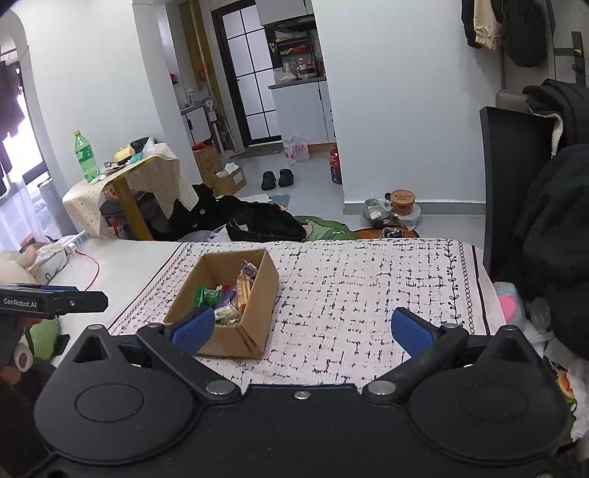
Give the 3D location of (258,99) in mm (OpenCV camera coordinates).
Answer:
(-532, -1710, 2940)

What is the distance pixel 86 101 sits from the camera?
4.134 feet

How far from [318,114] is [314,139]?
26.3 cm

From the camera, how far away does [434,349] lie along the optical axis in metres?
0.072

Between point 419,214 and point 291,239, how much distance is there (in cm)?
69.0

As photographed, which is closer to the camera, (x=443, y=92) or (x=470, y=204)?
(x=443, y=92)

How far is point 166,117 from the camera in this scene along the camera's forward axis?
5.178 ft

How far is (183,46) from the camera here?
2434 millimetres

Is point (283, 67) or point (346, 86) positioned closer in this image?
point (346, 86)

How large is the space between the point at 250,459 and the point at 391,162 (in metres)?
1.510

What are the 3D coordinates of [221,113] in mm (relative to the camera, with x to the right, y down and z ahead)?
(-985, -1571, 2981)

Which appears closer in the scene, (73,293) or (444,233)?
(73,293)

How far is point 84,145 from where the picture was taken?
83.3cm

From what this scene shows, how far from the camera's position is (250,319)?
409 mm

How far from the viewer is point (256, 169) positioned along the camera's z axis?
8.517 feet

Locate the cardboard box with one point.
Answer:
[257,305]

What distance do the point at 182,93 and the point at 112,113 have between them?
1423 millimetres

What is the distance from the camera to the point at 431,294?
17.81 inches
